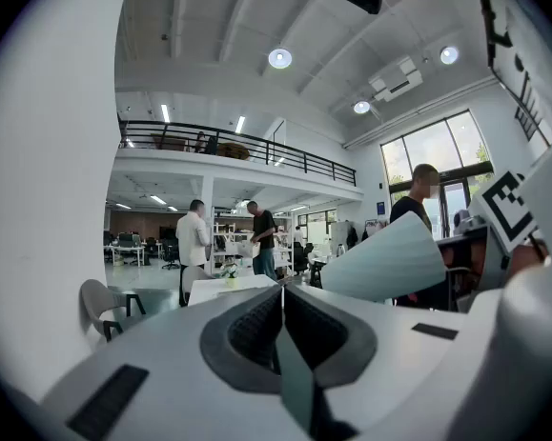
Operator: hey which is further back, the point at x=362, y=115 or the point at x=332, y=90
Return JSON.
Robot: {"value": "point at x=362, y=115"}
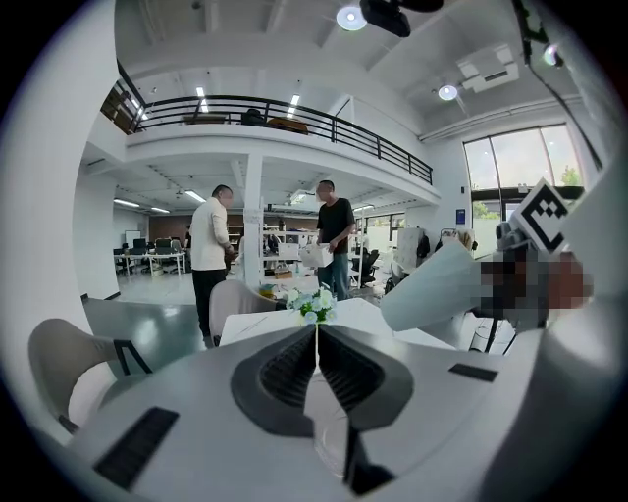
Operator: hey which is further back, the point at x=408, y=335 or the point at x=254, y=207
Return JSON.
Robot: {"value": "point at x=254, y=207"}
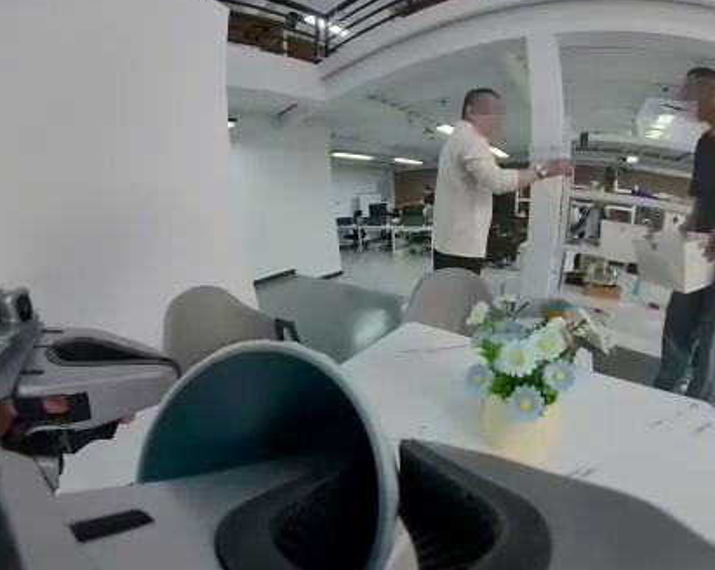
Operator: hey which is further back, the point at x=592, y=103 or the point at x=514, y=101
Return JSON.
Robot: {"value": "point at x=514, y=101"}
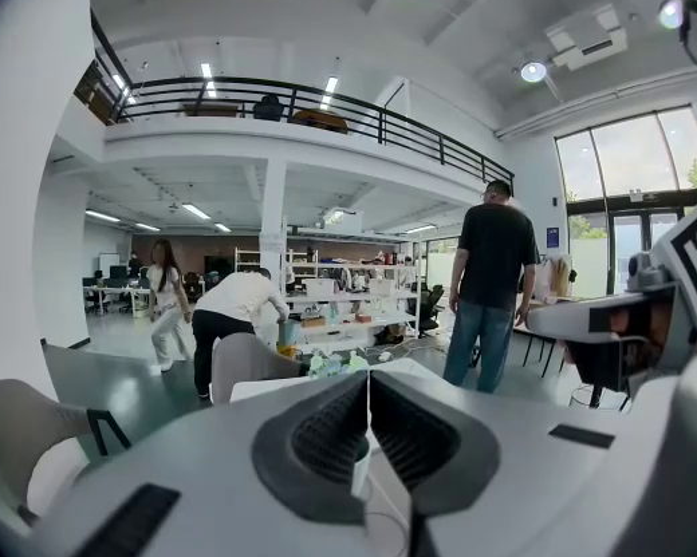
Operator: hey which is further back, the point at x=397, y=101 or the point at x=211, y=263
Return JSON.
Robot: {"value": "point at x=211, y=263"}
